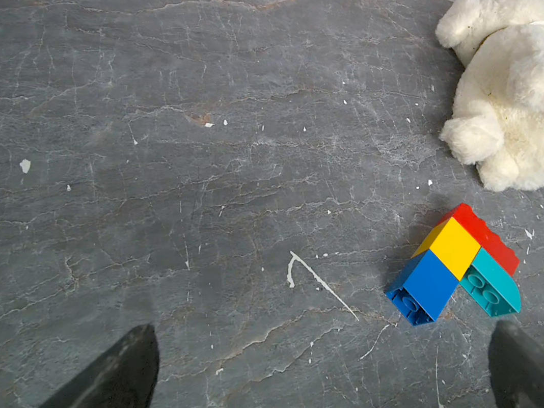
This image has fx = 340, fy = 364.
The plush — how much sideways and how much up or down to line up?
16.2 cm right / 0.7 cm up.
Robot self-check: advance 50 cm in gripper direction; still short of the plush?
No.
